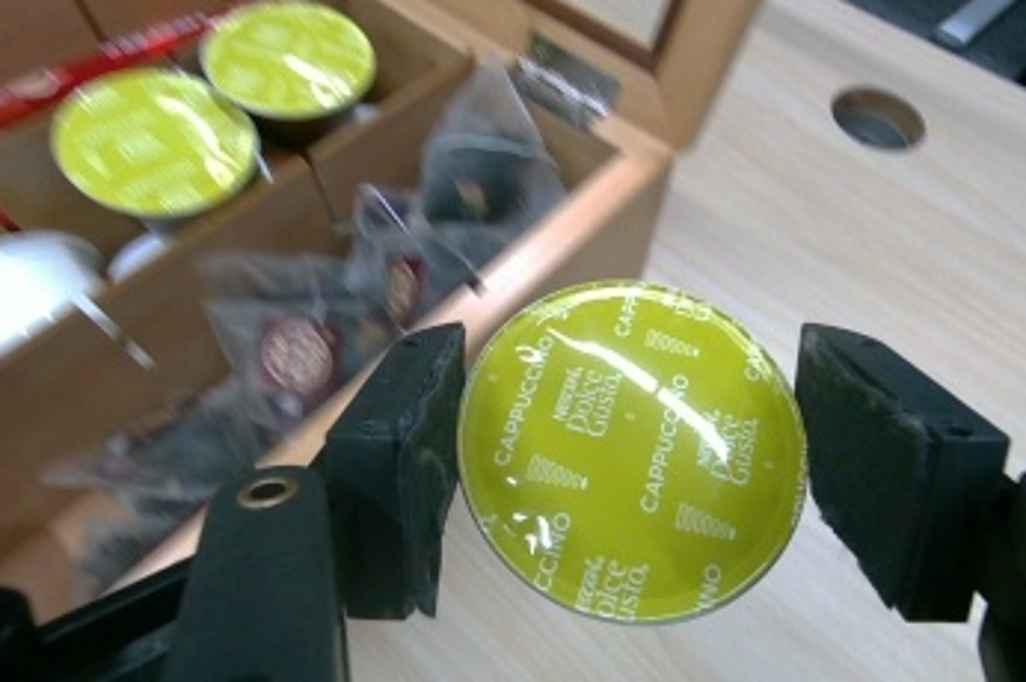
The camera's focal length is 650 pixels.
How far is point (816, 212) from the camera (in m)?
0.30
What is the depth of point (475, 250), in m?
0.18
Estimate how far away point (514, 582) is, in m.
0.20
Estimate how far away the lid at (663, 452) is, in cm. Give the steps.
Actual size ~ 4.5 cm
Edges: (461, 452), (805, 452)
Size in the image = 805 - 461 = 344 px
Distance from the camera = focal length * actual size / size in the image = 650 * 4.5 / 344 = 8.5 cm
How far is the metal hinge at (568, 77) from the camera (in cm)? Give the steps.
Actual size ~ 1.9 cm
Edges: (551, 108), (579, 59)
Size in the image = sqrt((579 - 551)**2 + (108 - 59)**2) = 56 px
Distance from the camera = focal length * actual size / size in the image = 650 * 1.9 / 56 = 22.1 cm
